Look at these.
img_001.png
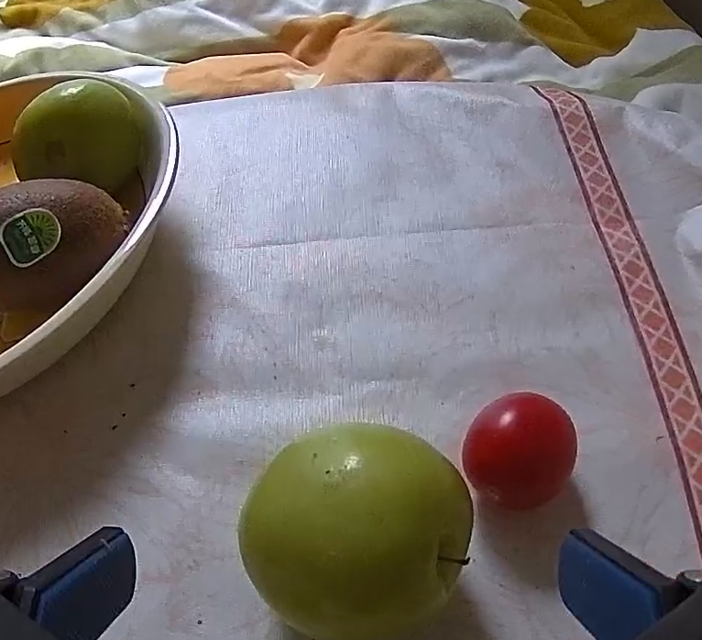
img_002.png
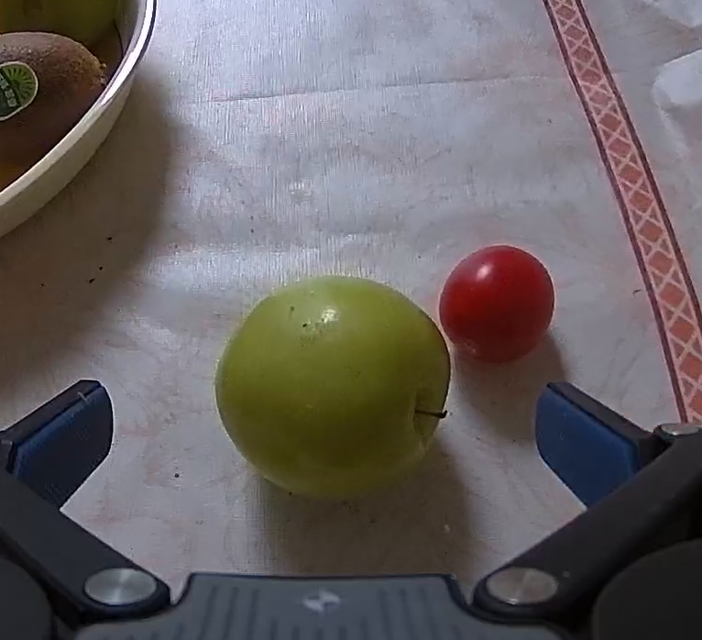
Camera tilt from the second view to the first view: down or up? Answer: up
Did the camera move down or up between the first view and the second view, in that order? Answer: down
